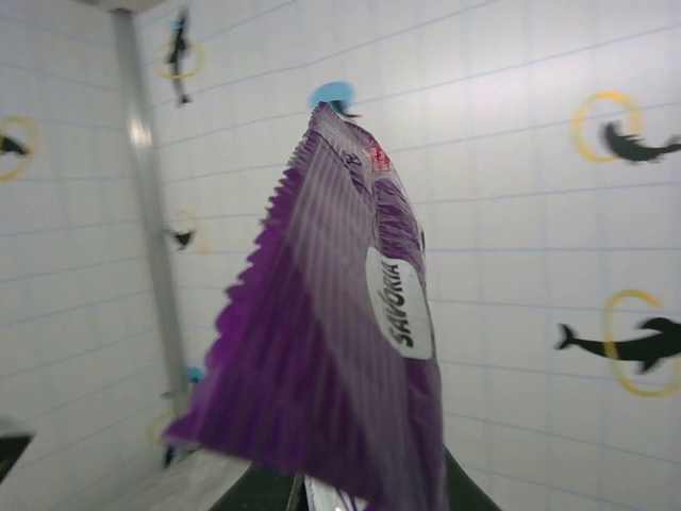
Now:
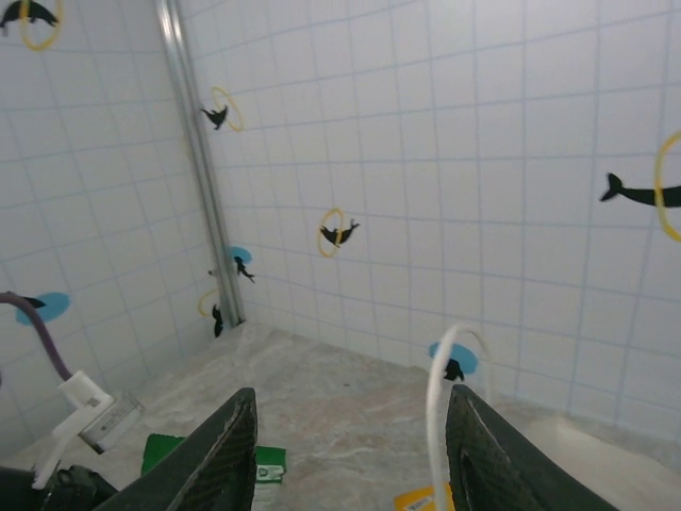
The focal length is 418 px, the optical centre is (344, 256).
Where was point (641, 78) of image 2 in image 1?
[581, 241]
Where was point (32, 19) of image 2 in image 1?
[3, 152]
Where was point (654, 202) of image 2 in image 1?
[607, 355]
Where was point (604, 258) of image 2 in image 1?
[566, 405]
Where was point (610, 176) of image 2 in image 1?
[563, 326]
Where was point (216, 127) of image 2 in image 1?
[181, 247]
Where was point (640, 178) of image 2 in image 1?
[591, 330]
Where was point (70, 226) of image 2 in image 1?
[10, 356]
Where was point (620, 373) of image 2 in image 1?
out of view
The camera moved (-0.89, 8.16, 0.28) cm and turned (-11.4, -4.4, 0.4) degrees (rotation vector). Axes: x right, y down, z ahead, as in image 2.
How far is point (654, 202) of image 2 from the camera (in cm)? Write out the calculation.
Same point in image 1: (607, 355)
Lens distortion: small
Without the rotation = (607, 355) rotated by (11.4, 4.4, -0.4) degrees = (647, 271)
Shift in y = 271 - 202 = 69 px
Pixels from centre = 271 - 256 = 15 px
Depth = (focal length × move down - pixels from centre × move ahead) / shift = (418 × 8.16 - 15 × 0.28) / 69 = (3410.88 - 4.2) / 69 = 3406.68 / 69 = 49.4 cm
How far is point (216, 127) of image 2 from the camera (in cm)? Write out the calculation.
Same point in image 1: (181, 247)
Lens distortion: small
Without the rotation = (181, 247) rotated by (11.4, 4.4, -0.4) degrees = (213, 165)
Shift in y = 165 - 127 = 38 px
Pixels from centre = 165 - 256 = -91 px
Depth = (focal length × move down - pixels from centre × move ahead) / shift = (418 × 8.16 - (-91) × 0.28) / 38 = (3410.88 - (-25.48)) / 38 = 3436.36 / 38 = 90.4 cm
